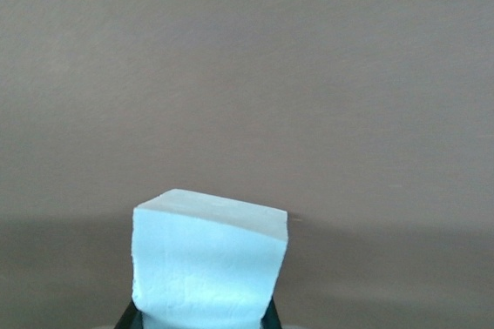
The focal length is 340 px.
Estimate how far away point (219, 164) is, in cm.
20.0
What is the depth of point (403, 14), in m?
0.179
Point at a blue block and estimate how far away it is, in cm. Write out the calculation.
Position in the image: (209, 252)
Edges: (133, 261), (271, 295)
Size in pixels = √((271 − 133)² + (295 − 261)²) = 142 px
Actual size ≈ 5.5 cm
Depth = focal length × actual size ÷ size in pixels = 340 × 5.5 ÷ 142 = 13.2 cm
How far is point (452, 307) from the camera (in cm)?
20.3
